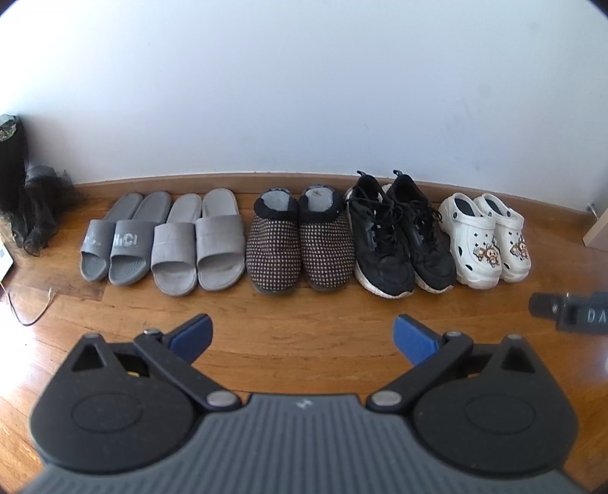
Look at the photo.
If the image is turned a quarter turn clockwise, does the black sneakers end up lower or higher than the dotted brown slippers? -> Lower
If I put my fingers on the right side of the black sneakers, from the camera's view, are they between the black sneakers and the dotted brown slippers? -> No
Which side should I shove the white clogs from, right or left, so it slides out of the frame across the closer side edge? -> Left
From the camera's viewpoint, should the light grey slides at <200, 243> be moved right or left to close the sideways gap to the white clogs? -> Right
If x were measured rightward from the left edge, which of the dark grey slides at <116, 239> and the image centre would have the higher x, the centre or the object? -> The centre
